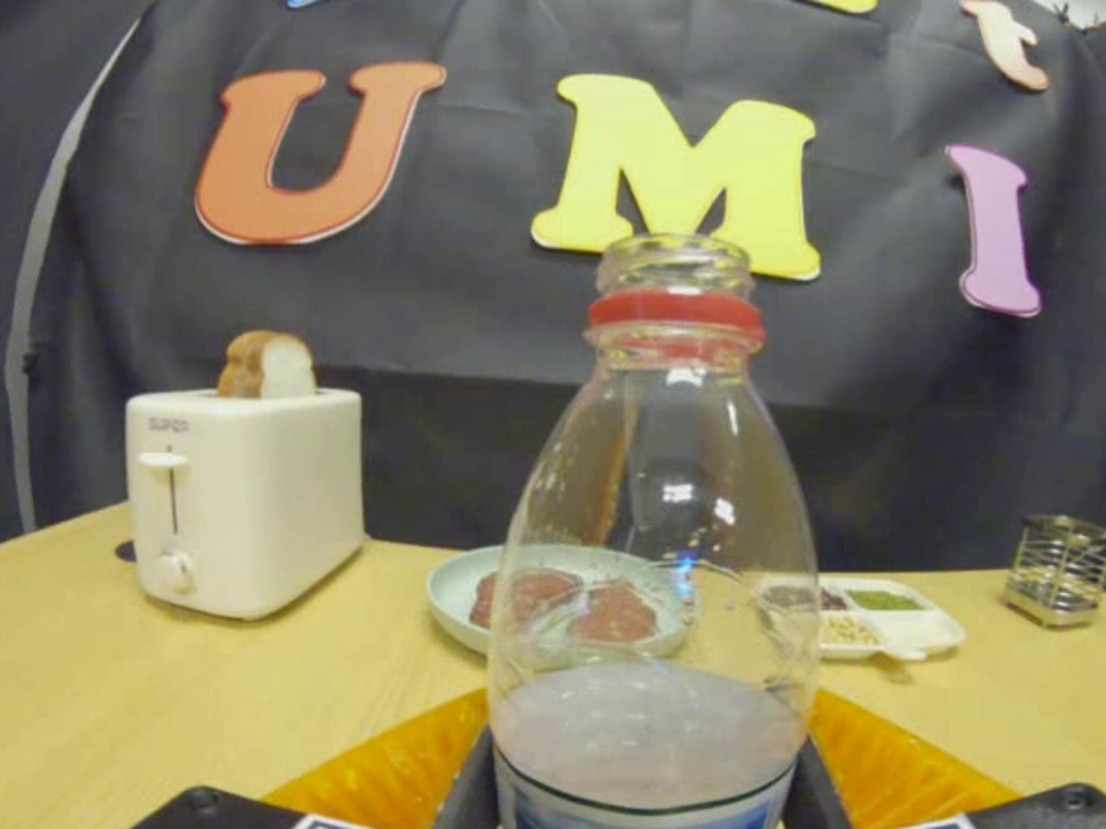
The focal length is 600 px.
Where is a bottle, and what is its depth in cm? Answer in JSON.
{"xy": [653, 629], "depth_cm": 8.6}
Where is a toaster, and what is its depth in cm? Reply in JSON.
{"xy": [244, 463], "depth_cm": 31.4}
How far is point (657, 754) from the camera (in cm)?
8.2
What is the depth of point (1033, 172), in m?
0.75
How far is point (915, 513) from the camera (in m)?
0.75
